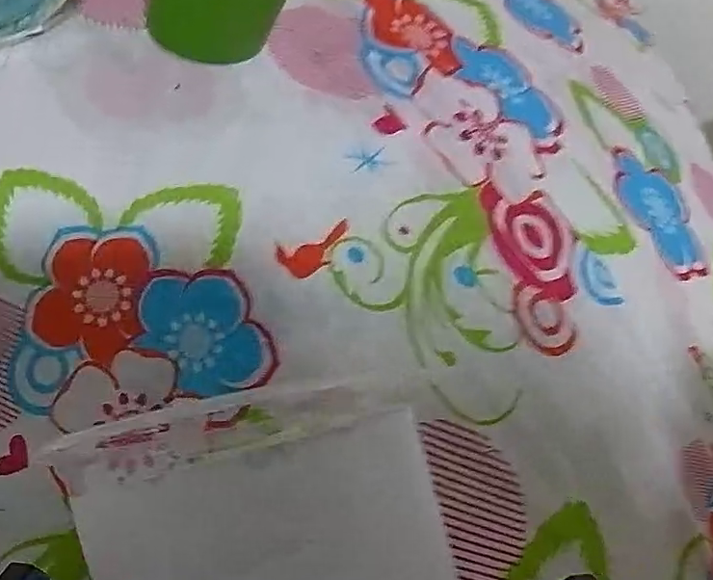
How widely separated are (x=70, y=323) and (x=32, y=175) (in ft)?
0.170

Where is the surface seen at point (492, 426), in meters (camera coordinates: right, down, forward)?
(0.044, 0.042, 0.183)

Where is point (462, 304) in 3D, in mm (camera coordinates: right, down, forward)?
(36, 5, 200)

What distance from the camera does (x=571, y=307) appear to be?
227mm

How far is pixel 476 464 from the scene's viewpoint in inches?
6.82

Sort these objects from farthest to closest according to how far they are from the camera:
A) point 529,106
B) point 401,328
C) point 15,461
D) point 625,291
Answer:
point 529,106 → point 625,291 → point 401,328 → point 15,461

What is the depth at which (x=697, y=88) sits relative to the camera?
68.6 cm

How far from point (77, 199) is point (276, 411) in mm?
85

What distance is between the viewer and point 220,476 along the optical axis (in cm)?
13.8

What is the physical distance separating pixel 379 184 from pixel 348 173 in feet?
0.039

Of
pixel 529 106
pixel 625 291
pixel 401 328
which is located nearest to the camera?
pixel 401 328

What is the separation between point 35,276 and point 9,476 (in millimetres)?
54

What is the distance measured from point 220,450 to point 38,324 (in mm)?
58

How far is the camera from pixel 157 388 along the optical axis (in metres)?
0.143

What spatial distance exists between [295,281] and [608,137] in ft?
0.771

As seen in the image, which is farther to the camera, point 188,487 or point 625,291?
point 625,291

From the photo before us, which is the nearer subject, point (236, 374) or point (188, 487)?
point (188, 487)

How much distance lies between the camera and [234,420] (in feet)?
0.484

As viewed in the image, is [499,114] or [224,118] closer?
[224,118]

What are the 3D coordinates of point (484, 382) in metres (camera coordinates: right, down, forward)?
(0.042, 0.029, 0.189)

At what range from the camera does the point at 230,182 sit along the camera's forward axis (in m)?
0.184

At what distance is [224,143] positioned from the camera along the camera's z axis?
191mm

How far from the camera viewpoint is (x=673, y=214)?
1.034 feet
